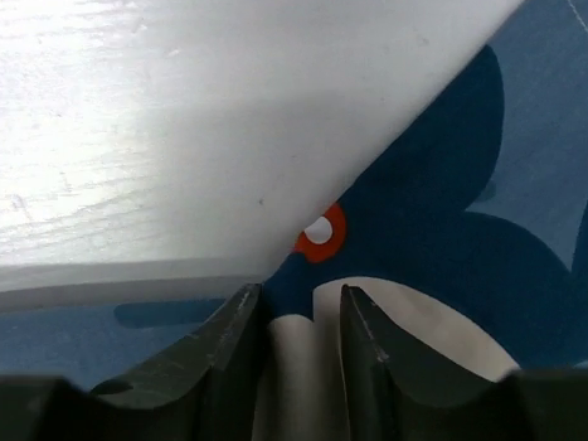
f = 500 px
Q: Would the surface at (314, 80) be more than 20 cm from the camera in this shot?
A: No
